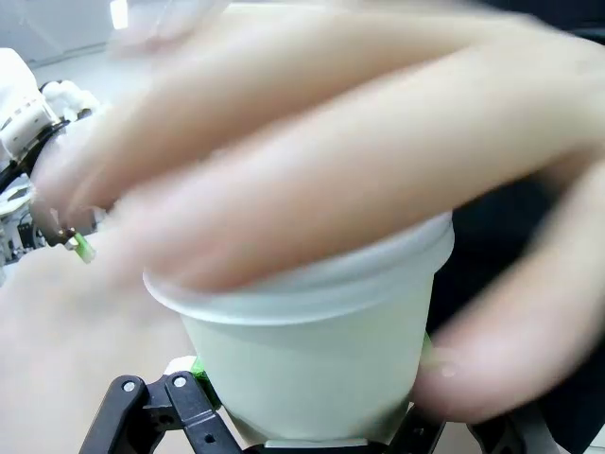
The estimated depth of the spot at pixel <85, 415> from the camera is 0.25 metres.
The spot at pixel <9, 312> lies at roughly 0.41 metres from the camera.
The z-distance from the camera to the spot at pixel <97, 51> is 4.67 metres.
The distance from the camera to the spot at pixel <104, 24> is 3.47 metres.
